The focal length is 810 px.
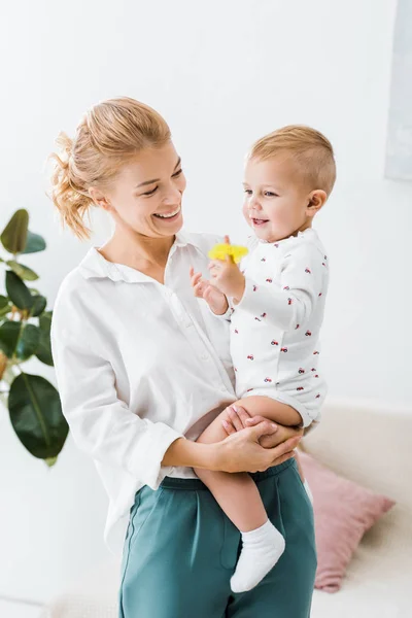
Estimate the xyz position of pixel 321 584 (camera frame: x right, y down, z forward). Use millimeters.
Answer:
(339, 805, 2365)

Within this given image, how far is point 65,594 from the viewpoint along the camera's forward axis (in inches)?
94.2

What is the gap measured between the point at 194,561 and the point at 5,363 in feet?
4.52

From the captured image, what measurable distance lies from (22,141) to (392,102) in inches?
52.9

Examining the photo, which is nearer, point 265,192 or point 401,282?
point 265,192

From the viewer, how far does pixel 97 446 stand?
1.42m

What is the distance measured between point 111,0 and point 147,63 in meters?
0.25

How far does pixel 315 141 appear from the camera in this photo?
4.90ft

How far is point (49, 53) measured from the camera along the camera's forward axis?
2.90 m

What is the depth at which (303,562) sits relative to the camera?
4.96 ft

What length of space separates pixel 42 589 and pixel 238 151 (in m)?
1.88

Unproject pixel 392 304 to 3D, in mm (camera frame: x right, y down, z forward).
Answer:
(626, -16, 2713)

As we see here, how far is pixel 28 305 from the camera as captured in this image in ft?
8.23

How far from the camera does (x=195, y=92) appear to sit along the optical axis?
2779mm

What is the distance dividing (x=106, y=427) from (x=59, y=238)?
5.65ft

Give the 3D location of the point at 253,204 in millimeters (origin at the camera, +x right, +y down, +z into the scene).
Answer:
(89, -194, 1502)

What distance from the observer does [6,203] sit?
3.04 m

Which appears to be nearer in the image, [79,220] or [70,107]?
[79,220]

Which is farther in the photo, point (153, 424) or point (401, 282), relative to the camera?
point (401, 282)

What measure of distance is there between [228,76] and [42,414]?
127cm

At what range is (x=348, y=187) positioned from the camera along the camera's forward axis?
2.67 m
